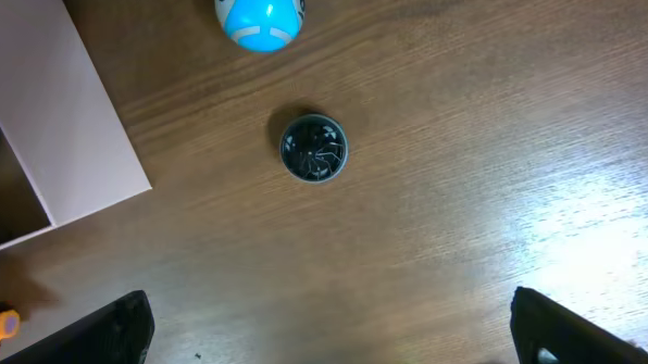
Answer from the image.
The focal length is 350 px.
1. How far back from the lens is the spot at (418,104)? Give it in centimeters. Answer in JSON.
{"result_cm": 27.4}
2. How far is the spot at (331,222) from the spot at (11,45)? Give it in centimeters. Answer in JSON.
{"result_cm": 31.7}
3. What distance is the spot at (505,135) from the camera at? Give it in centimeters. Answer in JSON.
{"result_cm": 27.1}
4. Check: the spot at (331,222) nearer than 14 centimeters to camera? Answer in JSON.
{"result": false}
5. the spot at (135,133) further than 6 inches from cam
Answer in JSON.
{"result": true}
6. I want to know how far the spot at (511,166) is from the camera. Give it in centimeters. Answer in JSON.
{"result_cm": 27.6}
